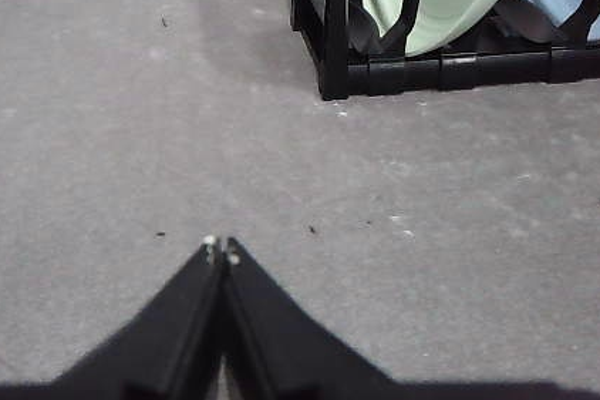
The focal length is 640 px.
Input: The rack near 515,46, left of the hand or right of it?
[A] right [B] left
Output: [A]
Input: From the camera, how far is the rack near 515,46?
[A] 70.4 centimeters [B] 42.7 centimeters
Output: [B]
